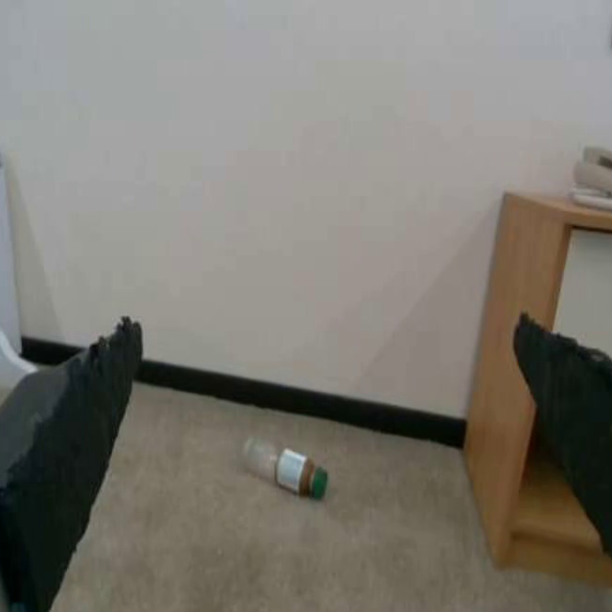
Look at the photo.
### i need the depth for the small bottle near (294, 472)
Roughly 0.845 m.

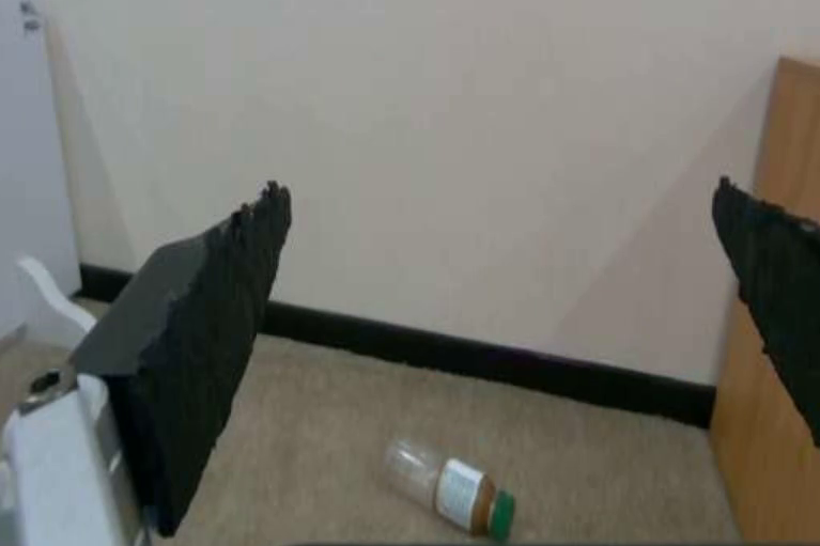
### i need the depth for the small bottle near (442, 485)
Roughly 0.632 m.

